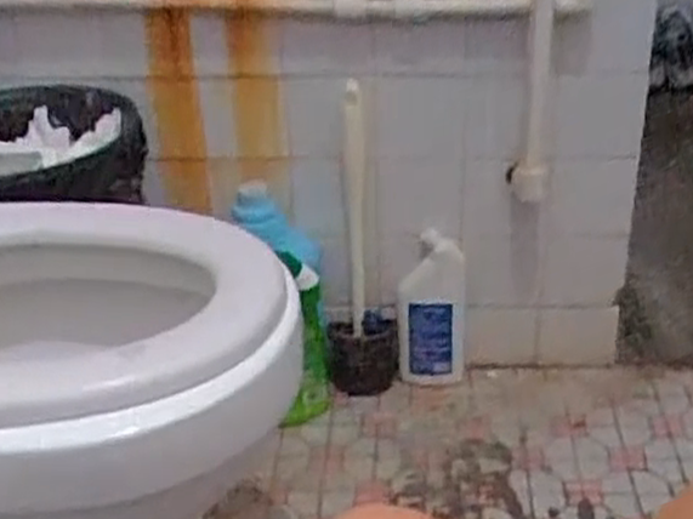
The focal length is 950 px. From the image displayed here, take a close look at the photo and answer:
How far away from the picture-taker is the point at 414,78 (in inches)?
45.50

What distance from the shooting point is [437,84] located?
1.160m

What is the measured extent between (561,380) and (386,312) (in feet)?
0.879

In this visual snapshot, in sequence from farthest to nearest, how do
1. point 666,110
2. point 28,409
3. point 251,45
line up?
point 666,110
point 251,45
point 28,409

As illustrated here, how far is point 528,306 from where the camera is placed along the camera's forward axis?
133.5 centimetres

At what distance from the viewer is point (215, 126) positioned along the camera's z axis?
126.3 cm

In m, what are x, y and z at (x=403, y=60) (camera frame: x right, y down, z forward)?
(0.069, -0.242, 1.151)

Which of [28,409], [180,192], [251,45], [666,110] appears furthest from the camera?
[666,110]

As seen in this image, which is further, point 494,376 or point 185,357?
point 494,376

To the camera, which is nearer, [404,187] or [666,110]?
[404,187]

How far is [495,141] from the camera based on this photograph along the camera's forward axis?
1.205 metres

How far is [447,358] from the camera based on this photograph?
1.332 metres

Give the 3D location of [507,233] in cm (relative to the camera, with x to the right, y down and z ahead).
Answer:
(21.8, -3.5, 127.9)

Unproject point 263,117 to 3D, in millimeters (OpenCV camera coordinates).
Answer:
(-101, -175, 1171)

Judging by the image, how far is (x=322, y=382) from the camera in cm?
128.1

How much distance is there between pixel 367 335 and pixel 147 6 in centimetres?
51.6

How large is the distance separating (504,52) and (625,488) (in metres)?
0.545

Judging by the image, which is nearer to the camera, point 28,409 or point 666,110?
point 28,409

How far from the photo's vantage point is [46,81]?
3.981 feet

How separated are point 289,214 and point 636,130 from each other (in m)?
0.467

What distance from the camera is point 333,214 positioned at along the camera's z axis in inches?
49.46

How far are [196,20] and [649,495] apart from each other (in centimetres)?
78.4

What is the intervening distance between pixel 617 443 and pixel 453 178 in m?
0.400
